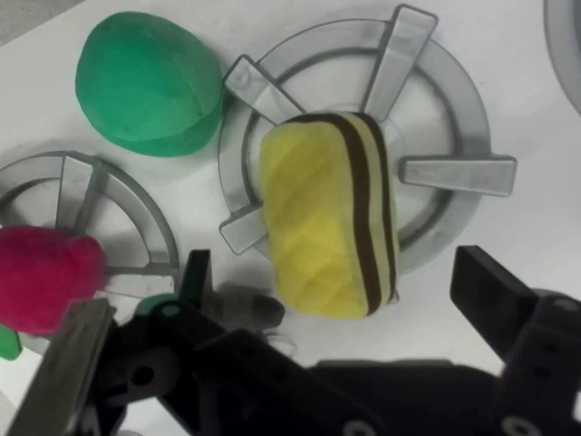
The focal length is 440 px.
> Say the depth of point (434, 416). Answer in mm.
Close to 84 mm.
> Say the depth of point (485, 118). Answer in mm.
Close to 219 mm.
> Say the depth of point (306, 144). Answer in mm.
Close to 168 mm.
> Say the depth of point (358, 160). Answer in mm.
Close to 166 mm.
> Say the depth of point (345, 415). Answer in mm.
Close to 73 mm.
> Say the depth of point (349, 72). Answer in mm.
Close to 218 mm.
